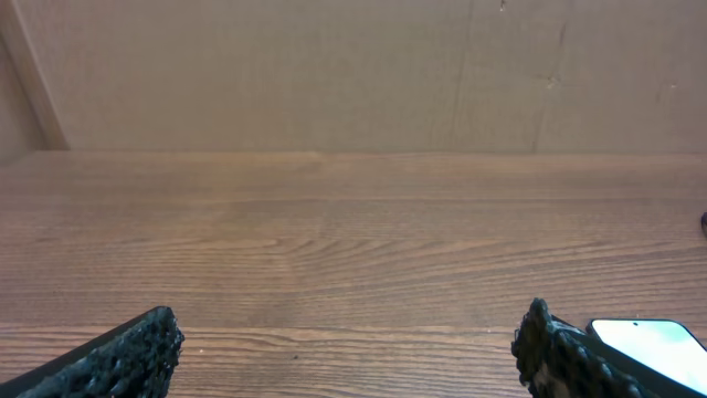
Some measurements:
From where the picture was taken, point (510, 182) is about 52 cm away.
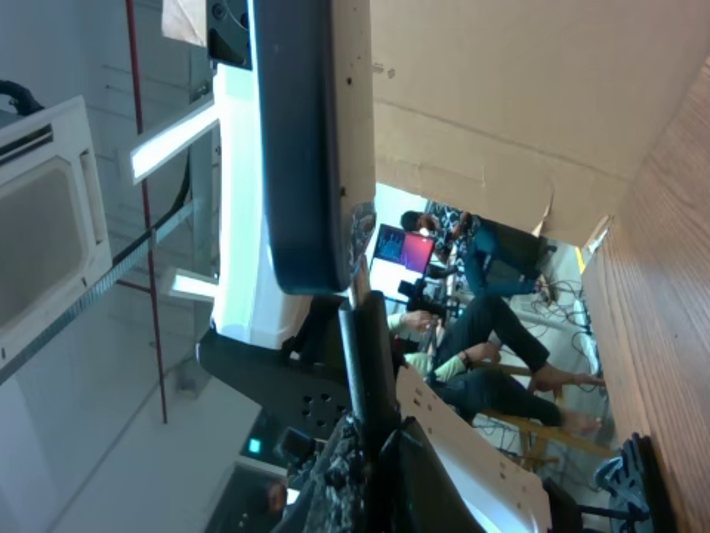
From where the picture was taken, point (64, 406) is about 353 cm away.
